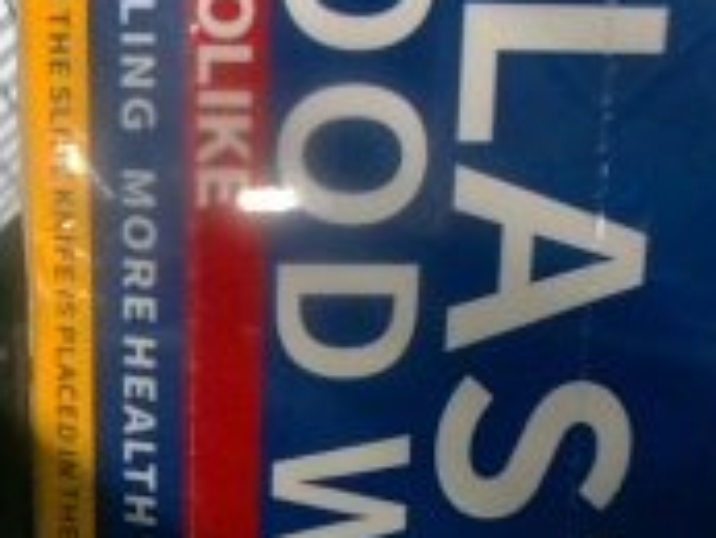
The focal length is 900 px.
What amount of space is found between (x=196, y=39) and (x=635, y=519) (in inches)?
1.79

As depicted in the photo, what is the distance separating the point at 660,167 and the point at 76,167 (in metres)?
0.039

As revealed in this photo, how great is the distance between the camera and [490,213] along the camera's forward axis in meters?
0.062

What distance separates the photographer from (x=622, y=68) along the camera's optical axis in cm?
6.1

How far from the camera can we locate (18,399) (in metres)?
0.066

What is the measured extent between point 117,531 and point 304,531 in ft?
0.044

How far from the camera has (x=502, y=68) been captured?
2.38 inches

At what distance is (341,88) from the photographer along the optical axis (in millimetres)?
59

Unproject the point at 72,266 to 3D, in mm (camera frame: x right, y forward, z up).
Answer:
(-20, 60, 0)

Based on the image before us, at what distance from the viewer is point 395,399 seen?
0.210ft

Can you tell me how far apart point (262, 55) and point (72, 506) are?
0.035 m

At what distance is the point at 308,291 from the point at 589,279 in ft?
0.063

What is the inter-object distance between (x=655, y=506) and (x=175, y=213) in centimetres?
4.0

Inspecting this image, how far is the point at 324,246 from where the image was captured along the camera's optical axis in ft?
0.201

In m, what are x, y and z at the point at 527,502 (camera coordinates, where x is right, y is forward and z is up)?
(0.012, 0.066, -0.016)

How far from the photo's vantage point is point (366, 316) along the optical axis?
63 millimetres

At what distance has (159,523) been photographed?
0.209ft

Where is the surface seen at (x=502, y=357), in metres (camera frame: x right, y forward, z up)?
(0.010, 0.065, -0.006)
